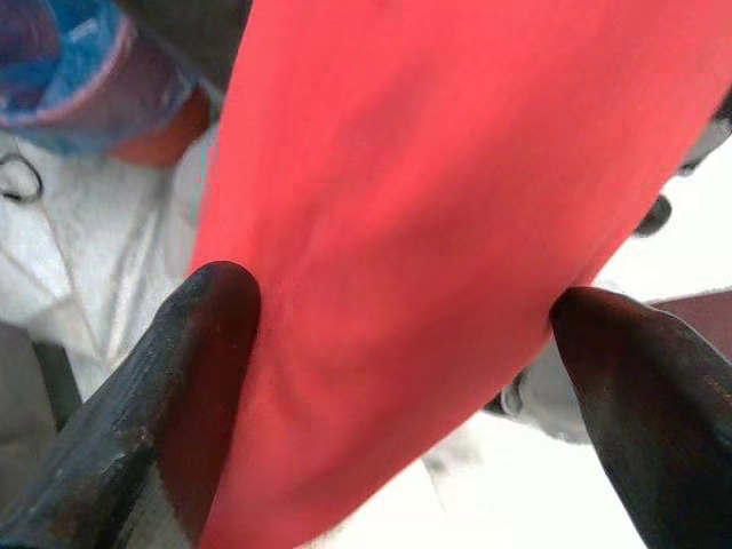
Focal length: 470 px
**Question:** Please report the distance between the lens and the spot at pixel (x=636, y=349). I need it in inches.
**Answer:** 2.8in

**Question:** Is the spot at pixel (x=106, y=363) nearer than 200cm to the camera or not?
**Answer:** yes

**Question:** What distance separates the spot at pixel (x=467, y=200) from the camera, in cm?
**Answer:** 7.4cm

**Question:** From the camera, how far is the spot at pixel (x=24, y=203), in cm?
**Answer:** 81.8cm

